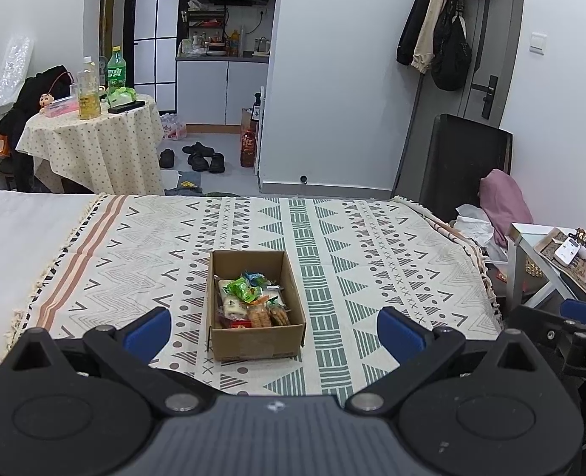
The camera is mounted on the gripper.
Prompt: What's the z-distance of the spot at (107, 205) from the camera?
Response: It's 86.0 centimetres away.

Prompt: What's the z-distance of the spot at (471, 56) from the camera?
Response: It's 117.1 centimetres away.

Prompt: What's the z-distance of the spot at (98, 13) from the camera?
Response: It's 130.8 centimetres away.

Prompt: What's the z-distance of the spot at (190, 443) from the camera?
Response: It's 4.6 centimetres away.

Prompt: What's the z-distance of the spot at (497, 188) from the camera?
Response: It's 93.9 centimetres away.

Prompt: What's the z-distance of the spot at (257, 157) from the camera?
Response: It's 207.0 centimetres away.

